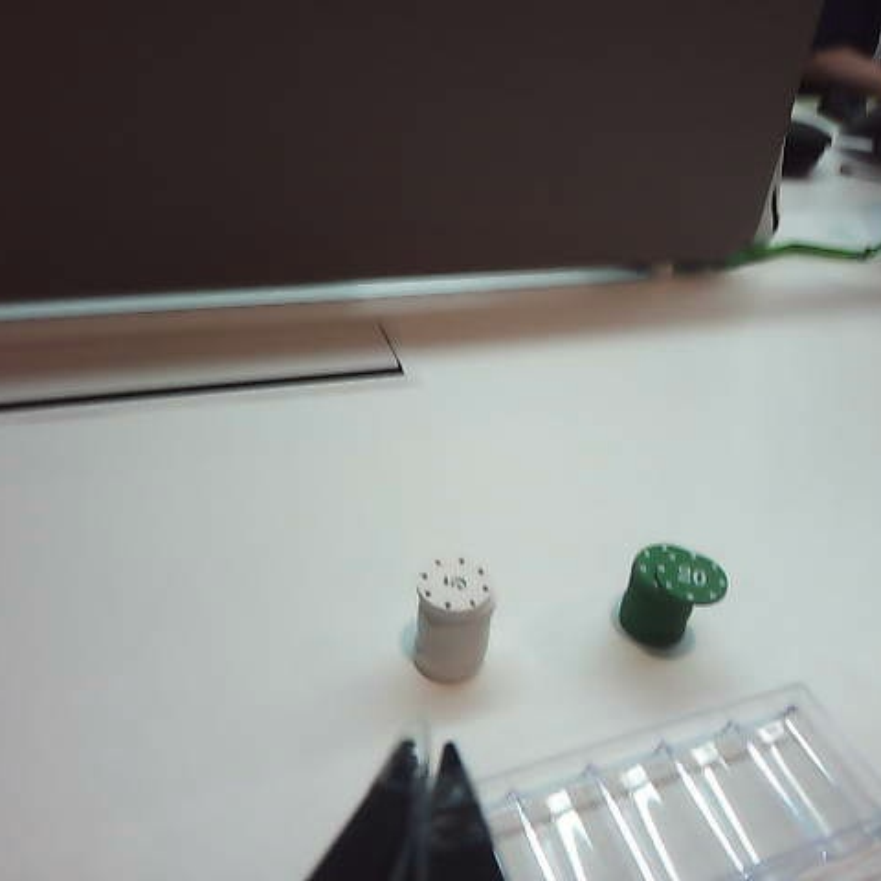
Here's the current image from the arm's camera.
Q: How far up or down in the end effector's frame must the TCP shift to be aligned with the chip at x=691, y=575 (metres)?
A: 0.200 metres down.
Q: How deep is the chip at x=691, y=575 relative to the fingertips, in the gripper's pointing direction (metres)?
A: 0.294 metres.
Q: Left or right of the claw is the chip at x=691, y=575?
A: Right.
